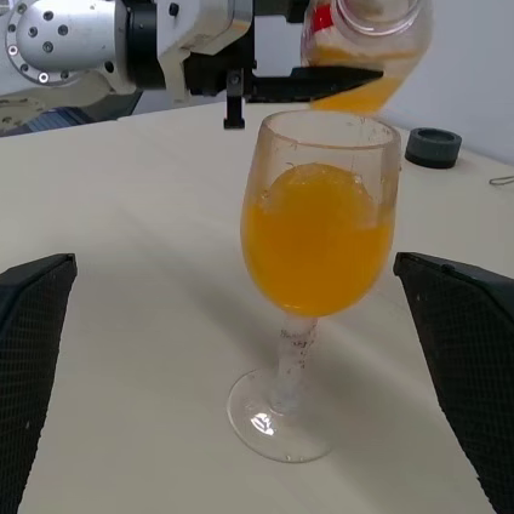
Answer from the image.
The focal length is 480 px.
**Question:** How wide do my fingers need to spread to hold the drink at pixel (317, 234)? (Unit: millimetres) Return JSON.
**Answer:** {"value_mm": 62}

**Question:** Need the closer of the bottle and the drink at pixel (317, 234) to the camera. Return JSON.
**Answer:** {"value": "drink"}

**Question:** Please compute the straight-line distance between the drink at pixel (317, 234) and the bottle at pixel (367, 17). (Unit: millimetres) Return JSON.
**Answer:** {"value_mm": 112}

